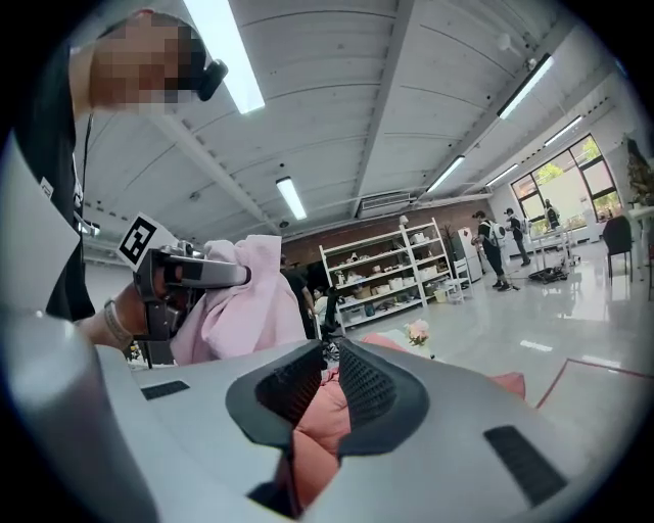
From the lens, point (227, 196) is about 2.3 meters away.
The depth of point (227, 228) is 3.2 meters.
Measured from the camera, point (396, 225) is 4.3 meters away.
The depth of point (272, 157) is 1.8 meters.
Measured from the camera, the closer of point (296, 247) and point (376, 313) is point (376, 313).
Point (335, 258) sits 4.1 meters from the camera.
